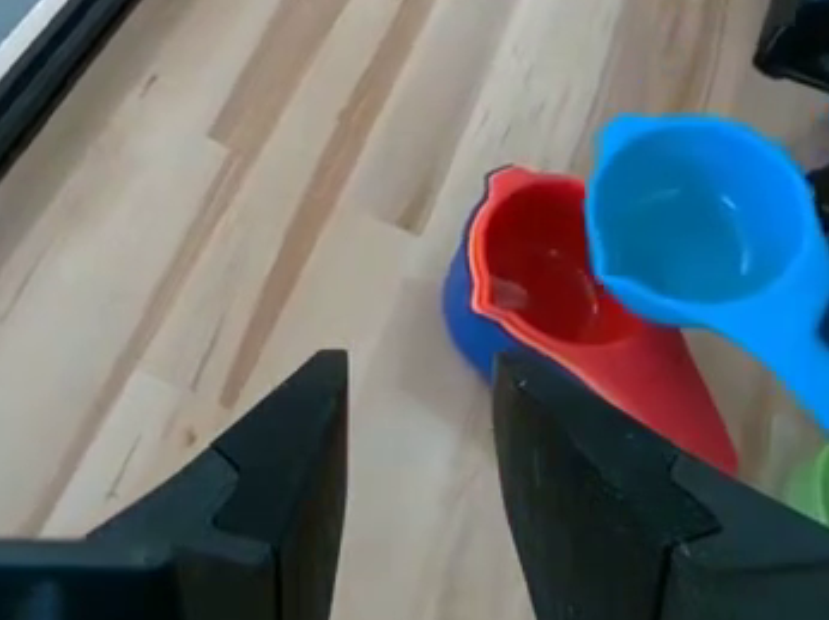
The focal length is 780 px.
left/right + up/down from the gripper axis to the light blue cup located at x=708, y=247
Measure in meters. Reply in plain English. Aligning the claw with the light blue cup located at x=708, y=247 in the gripper's own frame takes 0.11 meters to the right and 0.03 meters down.
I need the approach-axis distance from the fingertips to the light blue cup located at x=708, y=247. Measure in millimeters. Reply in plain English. The approach depth from the fingertips to the light blue cup located at x=708, y=247 is about 157 millimeters.
